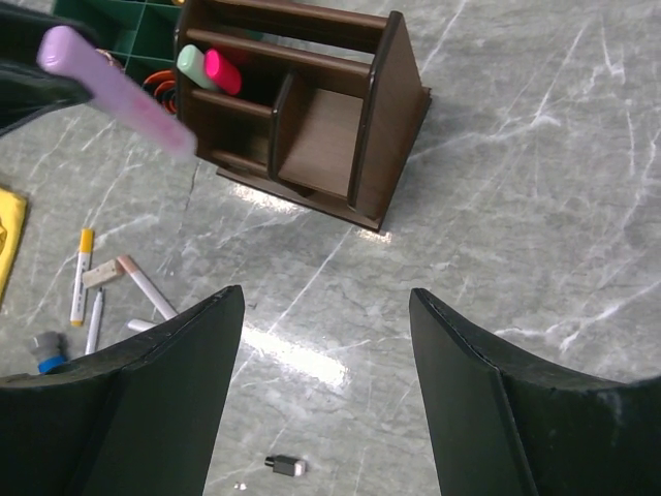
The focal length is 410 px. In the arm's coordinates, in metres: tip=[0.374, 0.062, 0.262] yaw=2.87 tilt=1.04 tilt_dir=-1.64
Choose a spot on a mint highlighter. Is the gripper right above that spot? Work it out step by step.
Mint highlighter: pixel (191, 64)
Going straight down, the gripper lands at: (420, 297)
Error right in the image ~ -0.162 m
Error up in the image ~ 0.188 m
Image right, in the arm's axes = (cos(yaw), sin(yaw)) = (cos(2.87), sin(2.87)) = (-0.963, 0.268)
Image up, in the arm's axes = (-sin(yaw), cos(yaw)) = (-0.268, -0.963)
Move = error right * image right + error up * image up = -0.162 * (-0.963, 0.268) + 0.188 * (-0.268, -0.963) = (0.106, -0.224) m
Goal = tip + move = (0.374, 0.062) + (0.106, -0.224) = (0.480, -0.162) m
Distance to move = sqrt(0.106**2 + (-0.224)**2) = 0.248 m
Lined up (within 0.02 m)? 0.248 >= 0.02, so no
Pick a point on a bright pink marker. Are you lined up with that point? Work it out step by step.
Bright pink marker: pixel (222, 70)
Going straight down, the gripper lands at: (420, 297)
Error right in the image ~ -0.141 m
Error up in the image ~ 0.186 m
Image right, in the arm's axes = (cos(yaw), sin(yaw)) = (cos(2.87), sin(2.87)) = (-0.963, 0.268)
Image up, in the arm's axes = (-sin(yaw), cos(yaw)) = (-0.268, -0.963)
Move = error right * image right + error up * image up = -0.141 * (-0.963, 0.268) + 0.186 * (-0.268, -0.963) = (0.086, -0.217) m
Goal = tip + move = (0.374, 0.062) + (0.086, -0.217) = (0.460, -0.155) m
Distance to move = sqrt(0.086**2 + (-0.217)**2) = 0.233 m
Lined up (within 0.02 m)? 0.233 >= 0.02, so no
